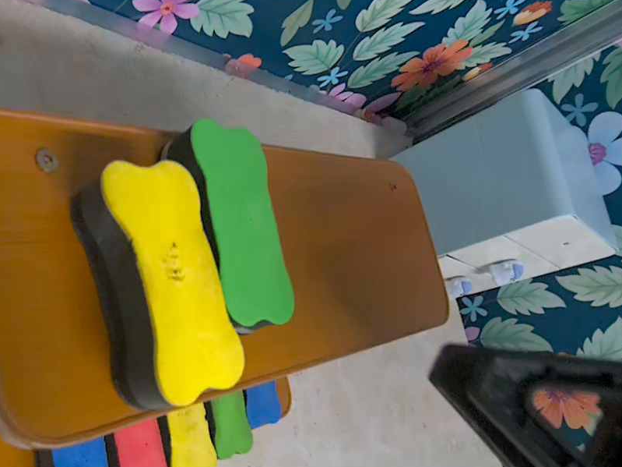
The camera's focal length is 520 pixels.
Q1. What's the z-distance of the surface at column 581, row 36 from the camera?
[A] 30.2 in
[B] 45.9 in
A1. [A] 30.2 in

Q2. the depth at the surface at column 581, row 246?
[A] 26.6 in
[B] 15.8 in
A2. [A] 26.6 in

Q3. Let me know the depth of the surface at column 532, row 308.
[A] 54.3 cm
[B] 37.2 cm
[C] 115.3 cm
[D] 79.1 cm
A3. [D] 79.1 cm

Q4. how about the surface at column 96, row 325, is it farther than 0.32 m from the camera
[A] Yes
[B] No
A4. [B] No

